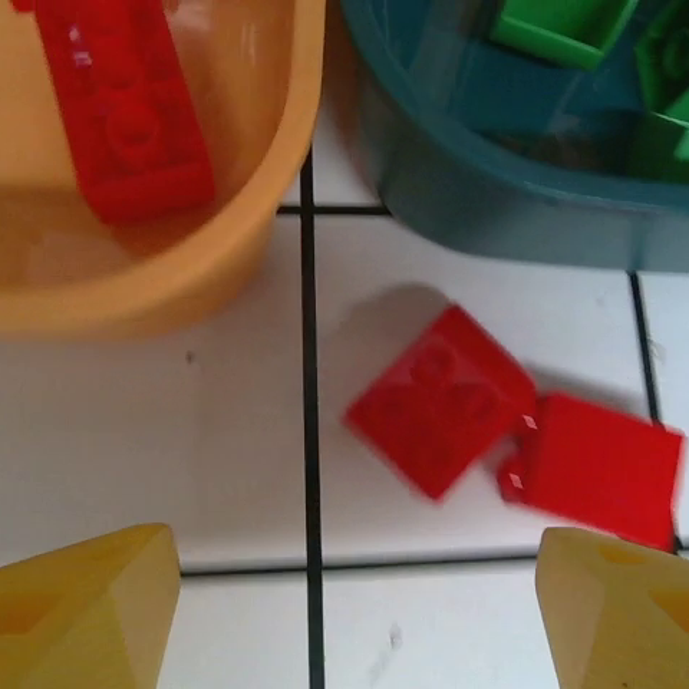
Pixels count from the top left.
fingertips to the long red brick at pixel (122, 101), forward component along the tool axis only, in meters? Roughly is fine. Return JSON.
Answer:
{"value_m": 0.09}
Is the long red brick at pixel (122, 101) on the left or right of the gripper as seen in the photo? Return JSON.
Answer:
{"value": "left"}
